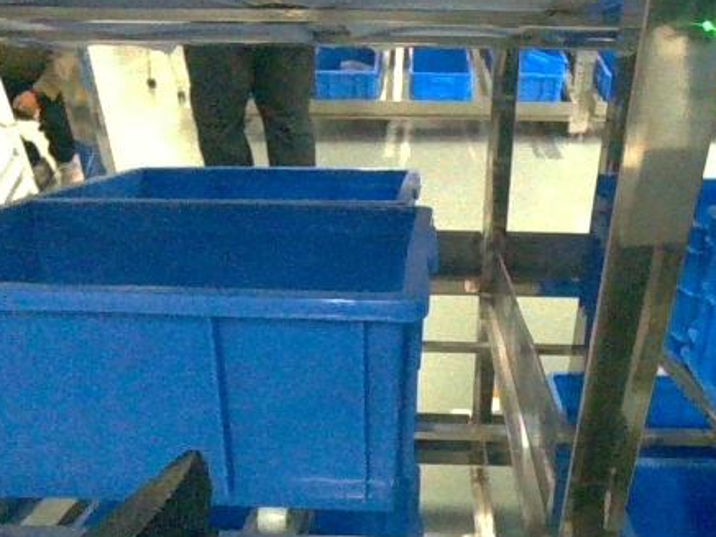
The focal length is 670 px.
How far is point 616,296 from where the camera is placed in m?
0.314

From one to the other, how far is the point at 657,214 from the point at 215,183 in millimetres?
861

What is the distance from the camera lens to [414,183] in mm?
983

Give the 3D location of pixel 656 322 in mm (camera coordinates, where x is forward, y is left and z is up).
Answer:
(319, -149, -27)

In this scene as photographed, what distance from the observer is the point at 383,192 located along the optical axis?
101.3 cm

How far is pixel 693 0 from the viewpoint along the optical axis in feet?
0.829

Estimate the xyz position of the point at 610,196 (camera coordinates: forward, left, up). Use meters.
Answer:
(0.302, -0.118, 0.034)

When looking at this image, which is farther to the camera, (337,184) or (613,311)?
(337,184)

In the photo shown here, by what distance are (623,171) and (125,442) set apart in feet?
1.257

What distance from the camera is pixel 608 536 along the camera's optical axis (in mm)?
385

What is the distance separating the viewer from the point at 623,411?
0.345m

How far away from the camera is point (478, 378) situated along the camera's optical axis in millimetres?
1211

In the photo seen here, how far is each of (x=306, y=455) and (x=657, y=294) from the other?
10.61 inches

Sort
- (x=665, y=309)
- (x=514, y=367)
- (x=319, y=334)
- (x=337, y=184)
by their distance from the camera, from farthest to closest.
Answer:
(x=337, y=184), (x=514, y=367), (x=319, y=334), (x=665, y=309)

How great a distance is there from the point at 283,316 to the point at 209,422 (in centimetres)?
10.5

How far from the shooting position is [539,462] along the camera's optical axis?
54.0 centimetres

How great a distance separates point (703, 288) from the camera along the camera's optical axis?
614 millimetres

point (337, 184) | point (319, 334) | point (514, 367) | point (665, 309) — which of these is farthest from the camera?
point (337, 184)

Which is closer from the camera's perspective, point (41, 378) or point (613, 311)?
point (613, 311)

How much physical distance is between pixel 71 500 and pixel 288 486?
16.7 cm

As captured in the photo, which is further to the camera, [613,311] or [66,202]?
[66,202]

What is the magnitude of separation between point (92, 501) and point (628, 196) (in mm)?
438

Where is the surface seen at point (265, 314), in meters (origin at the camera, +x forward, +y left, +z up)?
(0.426, 0.057, -0.030)
